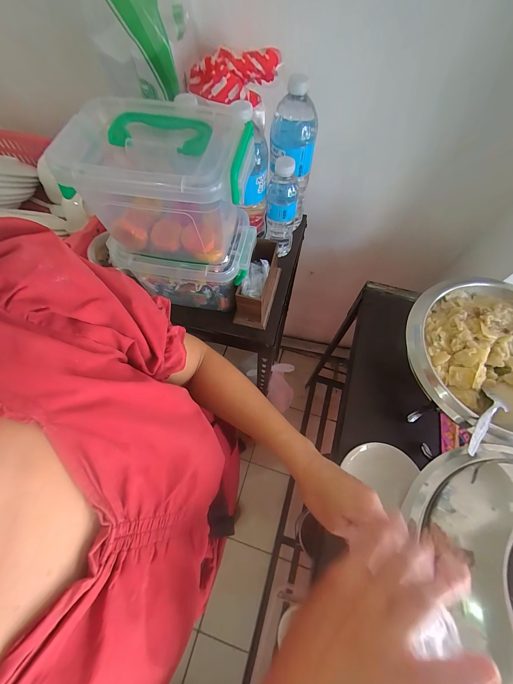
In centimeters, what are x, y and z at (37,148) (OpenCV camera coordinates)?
(-52.3, -46.3, 63.5)

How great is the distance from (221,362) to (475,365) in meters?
0.439

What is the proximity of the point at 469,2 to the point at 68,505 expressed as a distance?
0.638m

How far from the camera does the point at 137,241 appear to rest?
1.264ft

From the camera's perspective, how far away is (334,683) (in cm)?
17.9

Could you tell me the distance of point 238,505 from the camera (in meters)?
1.175

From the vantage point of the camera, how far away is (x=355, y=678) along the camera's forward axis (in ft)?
0.582

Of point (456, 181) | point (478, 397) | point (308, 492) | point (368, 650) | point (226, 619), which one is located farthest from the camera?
point (226, 619)

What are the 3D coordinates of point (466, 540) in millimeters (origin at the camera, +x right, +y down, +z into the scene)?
(292, 274, 364)

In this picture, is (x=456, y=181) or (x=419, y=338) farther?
(x=456, y=181)

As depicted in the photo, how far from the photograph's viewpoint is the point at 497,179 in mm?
665

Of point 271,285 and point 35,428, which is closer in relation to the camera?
point 35,428

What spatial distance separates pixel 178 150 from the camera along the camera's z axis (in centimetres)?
31.3

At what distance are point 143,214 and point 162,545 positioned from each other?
406 mm

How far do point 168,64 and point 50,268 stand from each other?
471 mm

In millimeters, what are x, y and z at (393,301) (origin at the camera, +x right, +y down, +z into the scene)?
(329, -98, 635)

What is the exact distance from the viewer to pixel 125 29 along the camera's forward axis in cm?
39.2

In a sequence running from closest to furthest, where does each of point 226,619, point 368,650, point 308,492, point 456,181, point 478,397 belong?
point 368,650 < point 308,492 < point 478,397 < point 456,181 < point 226,619

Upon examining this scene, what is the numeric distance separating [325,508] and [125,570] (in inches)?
7.87

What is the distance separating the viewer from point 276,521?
3.698ft

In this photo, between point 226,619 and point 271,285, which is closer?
point 271,285

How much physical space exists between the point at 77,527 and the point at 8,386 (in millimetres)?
91

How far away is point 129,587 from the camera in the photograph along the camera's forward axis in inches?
6.86
